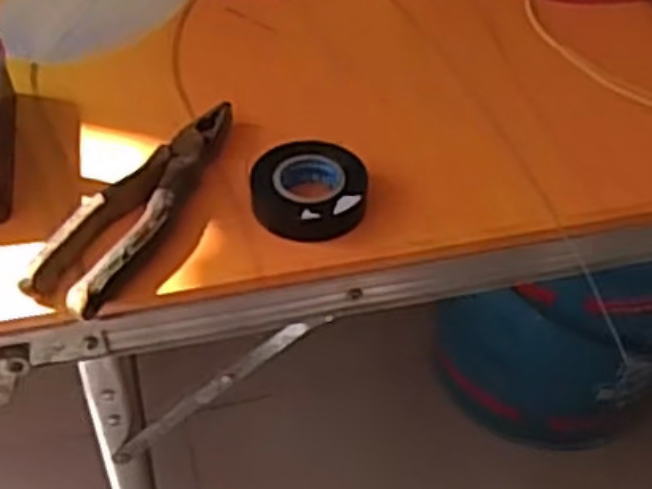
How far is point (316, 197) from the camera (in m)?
0.497
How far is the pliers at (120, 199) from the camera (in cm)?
50.3
